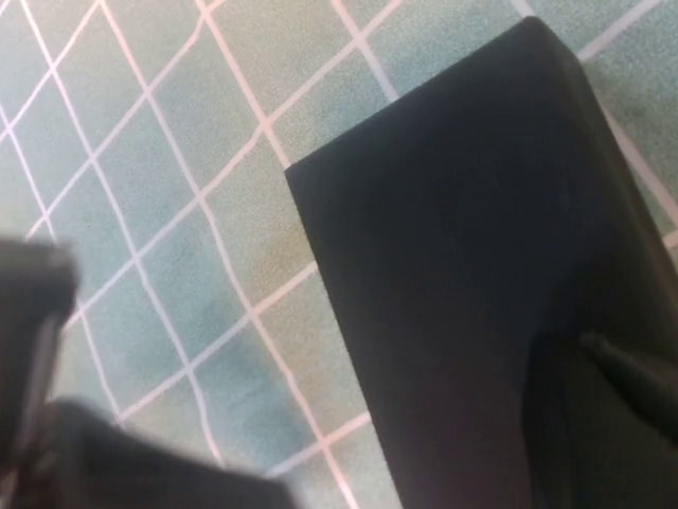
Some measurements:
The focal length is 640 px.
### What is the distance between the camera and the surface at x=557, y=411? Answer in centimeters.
10.0 cm or so.

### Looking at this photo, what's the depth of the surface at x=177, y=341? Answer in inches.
Depth: 9.5 in.

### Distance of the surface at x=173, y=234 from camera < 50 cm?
Yes

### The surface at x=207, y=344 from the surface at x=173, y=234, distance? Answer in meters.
Best guess: 0.044 m.

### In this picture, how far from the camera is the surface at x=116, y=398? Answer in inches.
Roughly 10.2 in.

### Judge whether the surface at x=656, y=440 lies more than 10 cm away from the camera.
No

